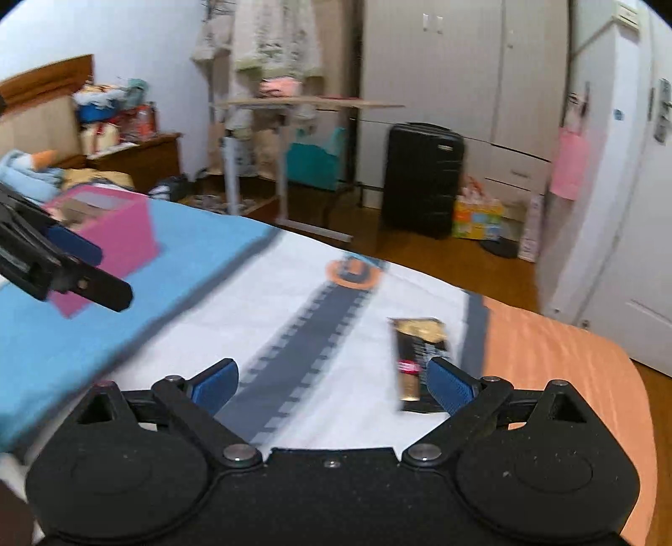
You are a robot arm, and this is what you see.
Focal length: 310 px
Looking at point (566, 405) and point (334, 380), the one further back is point (334, 380).
The segment joining point (334, 380) and point (566, 405) has a length of 22cm.
The distance from the camera to point (378, 58) exceeds that to point (584, 261) by 39cm.
The camera's distance to point (355, 237) comes out to 147cm.
The depth at point (439, 242) is 148cm.
The range from the camera to point (375, 393) is 27cm.
